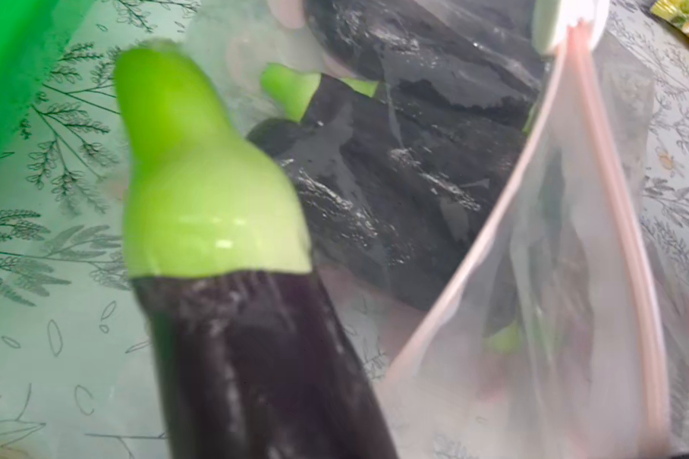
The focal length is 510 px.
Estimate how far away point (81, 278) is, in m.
0.199
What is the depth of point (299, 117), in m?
0.235
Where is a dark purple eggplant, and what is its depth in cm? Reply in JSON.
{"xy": [369, 24], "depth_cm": 25.1}
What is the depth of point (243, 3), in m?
0.291
